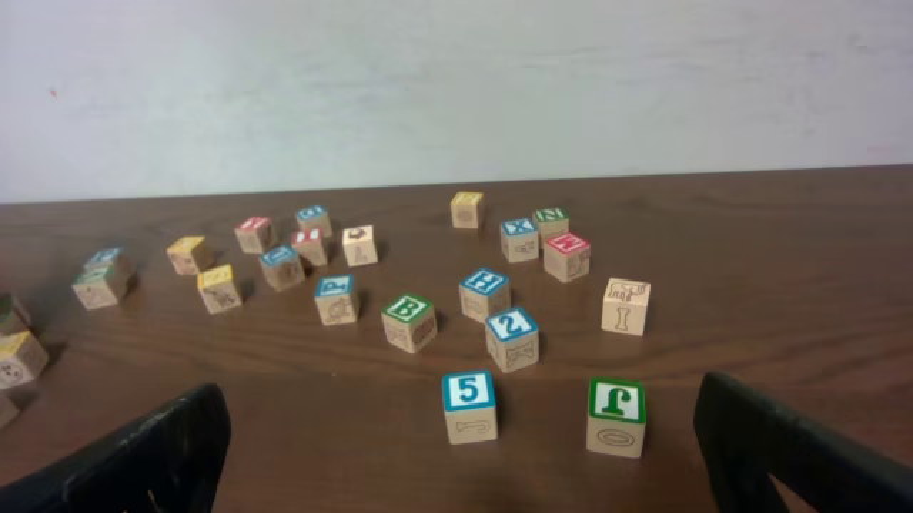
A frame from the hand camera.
- If the goal is alignment with the block at 471,413, is the correct sideways move for the gripper right or left?
[A] right [B] left
- [A] right
- Does the small cube at 625,299 appear to the right of the jaws?
[A] No [B] Yes
- [B] Yes
- in the photo, does the block at 471,413 have to go down or up to get to the small cube at 625,299?
[A] down [B] up
- [B] up
- Must the gripper travel right to line up horizontally with the blue-edged cube at 487,285, which stays where it is?
[A] Yes [B] No
- [A] Yes
- To land on the blue-edged cube at 487,285, should the block at 471,413 move up or down on screen?
[A] up [B] down
- [A] up
